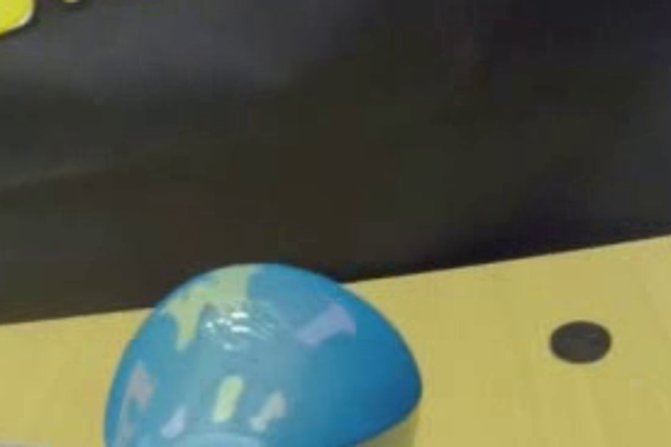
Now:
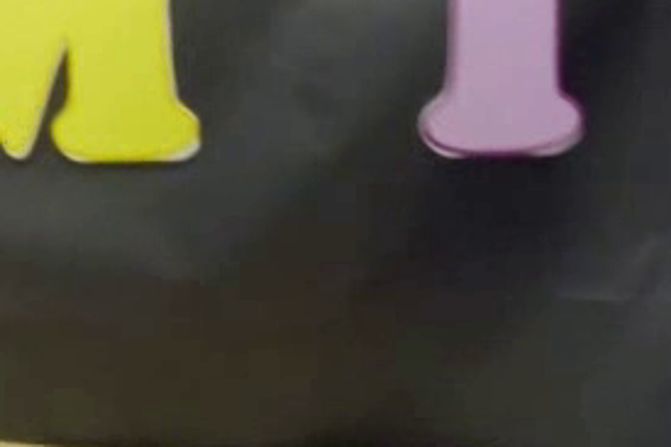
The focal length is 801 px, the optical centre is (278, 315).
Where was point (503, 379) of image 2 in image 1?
[652, 147]
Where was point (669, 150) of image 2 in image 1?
out of view
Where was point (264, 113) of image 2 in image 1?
out of view
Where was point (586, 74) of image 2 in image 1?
out of view
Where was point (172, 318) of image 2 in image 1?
[281, 130]
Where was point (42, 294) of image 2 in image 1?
[137, 131]
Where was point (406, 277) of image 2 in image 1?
[524, 45]
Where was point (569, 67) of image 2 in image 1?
out of view
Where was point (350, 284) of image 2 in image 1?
[465, 61]
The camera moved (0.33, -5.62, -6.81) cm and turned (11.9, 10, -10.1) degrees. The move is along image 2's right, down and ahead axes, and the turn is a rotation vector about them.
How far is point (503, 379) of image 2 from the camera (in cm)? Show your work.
In image 1: (652, 147)
Lens distortion: too large to triangulate
Estimated depth ≈ 87.0 cm
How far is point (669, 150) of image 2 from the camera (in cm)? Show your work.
In image 1: out of view, so can't triangulate
Estimated depth ≈ 76.2 cm
